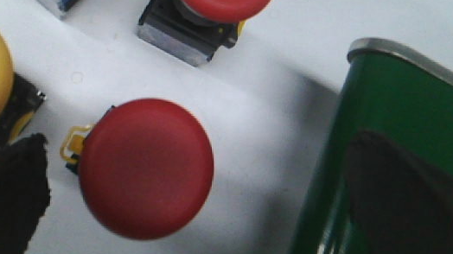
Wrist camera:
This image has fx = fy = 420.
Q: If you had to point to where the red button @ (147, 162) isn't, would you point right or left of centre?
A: right
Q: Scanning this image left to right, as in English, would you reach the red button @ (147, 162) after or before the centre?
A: before
